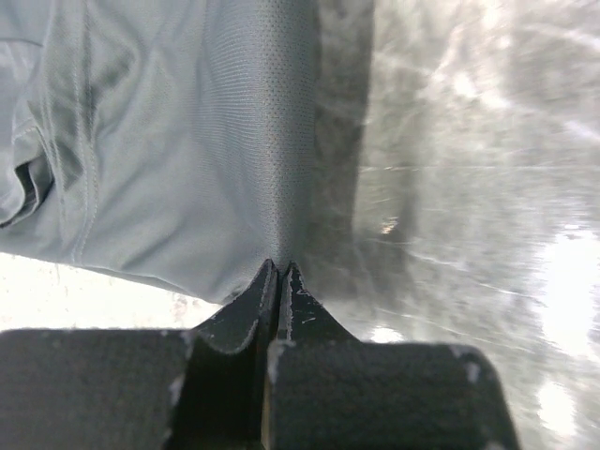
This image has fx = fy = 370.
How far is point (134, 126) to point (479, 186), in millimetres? 184 millimetres or so.
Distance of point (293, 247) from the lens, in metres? 0.135 metres from the camera.
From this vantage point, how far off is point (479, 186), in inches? Point (479, 186) sits about 6.1 inches away.
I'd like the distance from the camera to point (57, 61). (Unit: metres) It's about 0.223 metres away.
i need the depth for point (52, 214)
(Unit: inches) That's 9.8 inches.
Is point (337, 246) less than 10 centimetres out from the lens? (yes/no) No.
